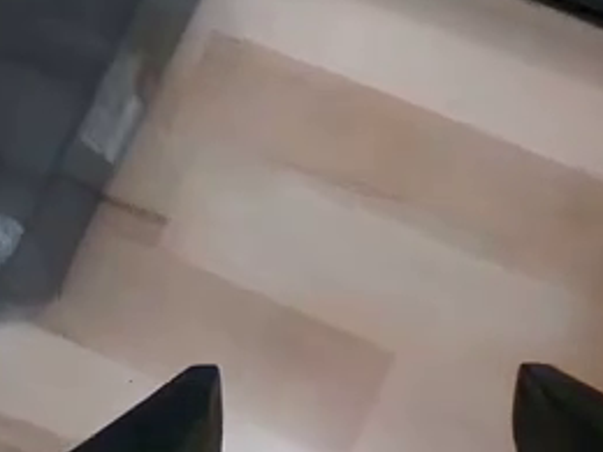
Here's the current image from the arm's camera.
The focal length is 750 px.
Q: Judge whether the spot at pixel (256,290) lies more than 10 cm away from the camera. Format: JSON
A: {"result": true}
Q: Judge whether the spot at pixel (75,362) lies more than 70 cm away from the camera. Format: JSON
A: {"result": false}
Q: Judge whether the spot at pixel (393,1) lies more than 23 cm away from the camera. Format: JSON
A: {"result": true}
